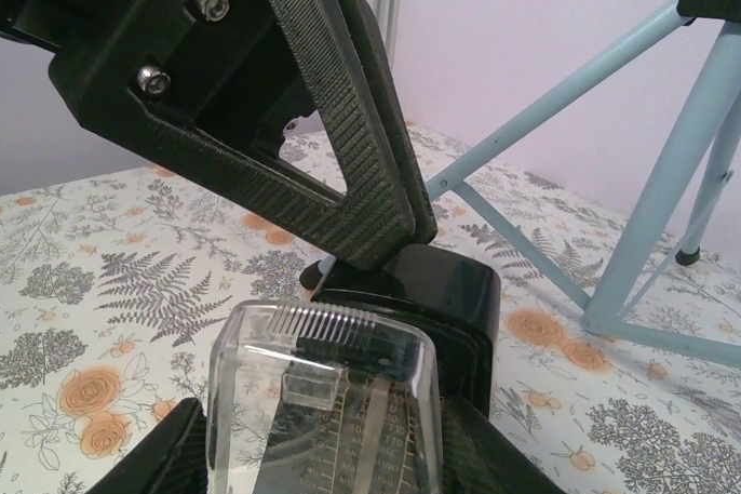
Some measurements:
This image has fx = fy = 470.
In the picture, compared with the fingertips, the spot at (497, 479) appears lower.
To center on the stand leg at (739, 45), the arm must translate right.
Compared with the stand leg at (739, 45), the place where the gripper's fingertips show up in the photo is lower.
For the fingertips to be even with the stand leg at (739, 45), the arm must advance 17 cm.
